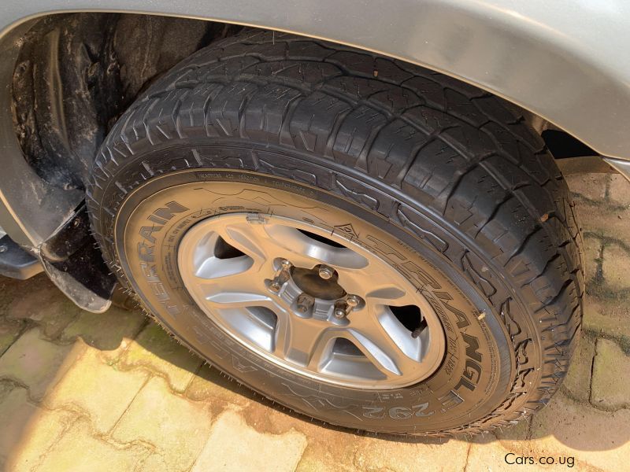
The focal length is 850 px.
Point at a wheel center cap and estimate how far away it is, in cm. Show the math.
Pixel: (317, 283)
Edges: (290, 272), (346, 294)
Size in the image = sqrt((346 - 290)**2 + (294 - 272)**2) = 60 px
Actual size ~ 9.6 cm
Distance from the camera = focal length * actual size / size in the image = 850 * 9.6 / 60 = 136.0 cm
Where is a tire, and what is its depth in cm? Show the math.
Pixel: (363, 196)
Edges: (127, 113), (579, 322)
Size in the image = sqrt((579 - 127)**2 + (322 - 113)**2) = 498 px
Actual size ~ 68.1 cm
Distance from the camera = focal length * actual size / size in the image = 850 * 68.1 / 498 = 116.2 cm
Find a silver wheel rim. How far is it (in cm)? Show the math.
Pixel: (320, 329)
Edges: (180, 241), (440, 359)
Size in the image = sqrt((440 - 180)**2 + (359 - 241)**2) = 286 px
Actual size ~ 46.2 cm
Distance from the camera = focal length * actual size / size in the image = 850 * 46.2 / 286 = 137.3 cm
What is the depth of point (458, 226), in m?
1.10
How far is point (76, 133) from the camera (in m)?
1.39
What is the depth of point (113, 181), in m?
1.26
